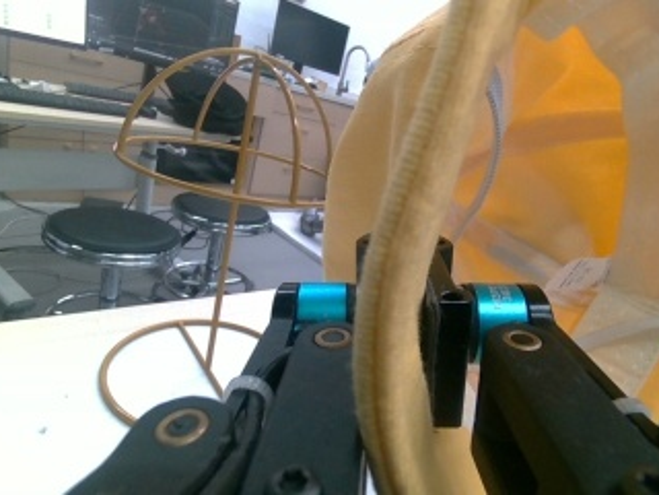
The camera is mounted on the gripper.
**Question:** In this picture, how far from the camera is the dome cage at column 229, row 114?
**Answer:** Roughly 166.9 cm from the viewpoint.

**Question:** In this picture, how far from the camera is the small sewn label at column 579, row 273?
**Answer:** Roughly 17.9 cm from the viewpoint.

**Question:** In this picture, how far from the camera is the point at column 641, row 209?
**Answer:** Roughly 16.6 cm from the viewpoint.

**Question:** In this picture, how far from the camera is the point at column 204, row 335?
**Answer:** Roughly 43.4 cm from the viewpoint.

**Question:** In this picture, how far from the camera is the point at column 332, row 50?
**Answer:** Roughly 339.9 cm from the viewpoint.

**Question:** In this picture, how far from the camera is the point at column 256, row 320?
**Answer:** Roughly 47.9 cm from the viewpoint.

